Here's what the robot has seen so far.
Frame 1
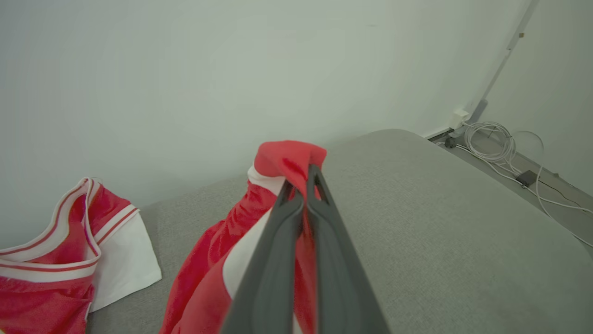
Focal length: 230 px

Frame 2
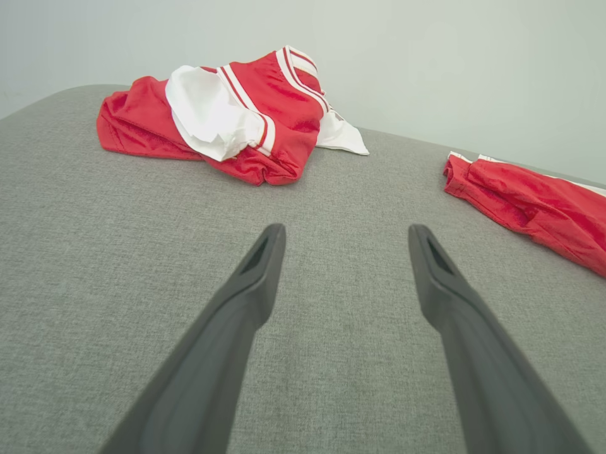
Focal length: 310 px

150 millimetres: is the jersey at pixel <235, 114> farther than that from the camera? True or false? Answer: True.
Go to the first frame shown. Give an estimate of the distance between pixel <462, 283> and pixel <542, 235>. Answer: Around 228 millimetres.
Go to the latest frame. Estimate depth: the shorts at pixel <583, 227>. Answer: The shorts at pixel <583, 227> sits about 280 millimetres away.
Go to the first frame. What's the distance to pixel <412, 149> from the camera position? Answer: About 528 millimetres from the camera.
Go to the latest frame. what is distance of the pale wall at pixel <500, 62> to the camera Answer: I'd estimate 522 millimetres.
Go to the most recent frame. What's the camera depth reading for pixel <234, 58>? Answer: Somewhere near 549 millimetres.
